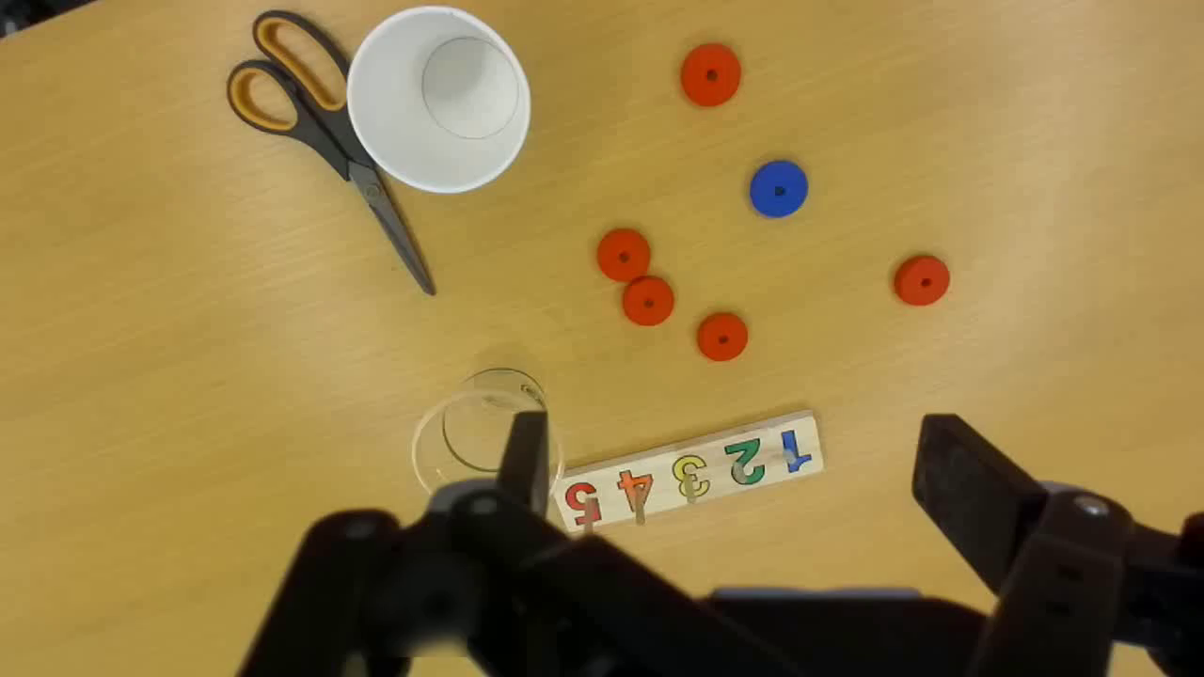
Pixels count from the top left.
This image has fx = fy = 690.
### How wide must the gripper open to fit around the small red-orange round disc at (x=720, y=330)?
0.037m.

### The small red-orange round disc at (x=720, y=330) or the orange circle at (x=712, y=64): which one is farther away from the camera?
The small red-orange round disc.

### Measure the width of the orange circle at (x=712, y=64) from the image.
0.037m.

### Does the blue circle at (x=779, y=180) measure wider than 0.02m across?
Yes.

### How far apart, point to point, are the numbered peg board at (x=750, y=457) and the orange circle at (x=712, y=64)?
0.297m.

